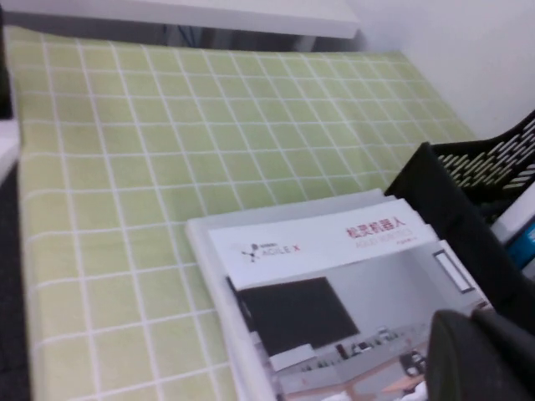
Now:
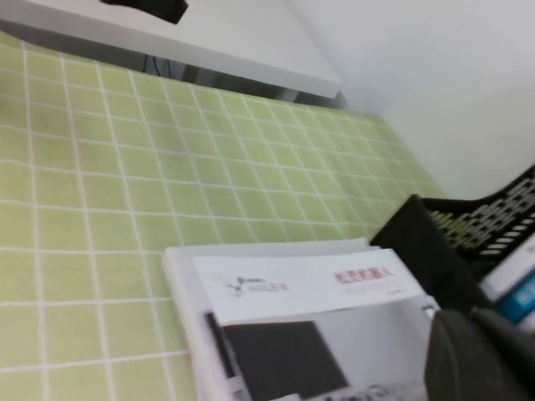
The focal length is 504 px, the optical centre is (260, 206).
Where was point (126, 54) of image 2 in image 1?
[141, 25]
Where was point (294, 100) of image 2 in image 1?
[311, 48]
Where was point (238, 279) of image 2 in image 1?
[252, 246]
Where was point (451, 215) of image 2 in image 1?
[466, 156]
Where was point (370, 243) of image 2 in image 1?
[385, 193]
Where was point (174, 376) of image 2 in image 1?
[205, 332]
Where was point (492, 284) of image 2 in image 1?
[505, 224]
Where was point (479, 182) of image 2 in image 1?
[504, 114]
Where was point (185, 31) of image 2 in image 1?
out of view
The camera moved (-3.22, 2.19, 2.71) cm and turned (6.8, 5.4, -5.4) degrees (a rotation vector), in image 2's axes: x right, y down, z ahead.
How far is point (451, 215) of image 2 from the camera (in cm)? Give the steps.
Same point in image 1: (466, 156)
Lens distortion: small
Without the rotation = (466, 156) rotated by (-6.8, -5.4, 5.4) degrees = (413, 233)
Parallax in x = 413 - 451 = -38 px
Pixels from centre = 413 - 260 = 153 px
Depth = (focal length * move right - pixels from centre * move ahead) / parallax = (504 * (-3.22) - 153 * 2.71) / (-38) = (-1622.88 - 414.63) / (-38) = -2037.51 / (-38) = 53.6 cm
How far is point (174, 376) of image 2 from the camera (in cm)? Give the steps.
Same point in image 1: (205, 332)
Lens distortion: small
Without the rotation = (205, 332) rotated by (-6.8, -5.4, 5.4) degrees = (138, 392)
Parallax in x = 138 - 174 = -36 px
Pixels from centre = 138 - 260 = -122 px
Depth = (focal length * move right - pixels from centre * move ahead) / parallax = (504 * (-3.22) - (-122) * 2.71) / (-36) = (-1622.88 - (-330.62)) / (-36) = -1292.26 / (-36) = 35.9 cm
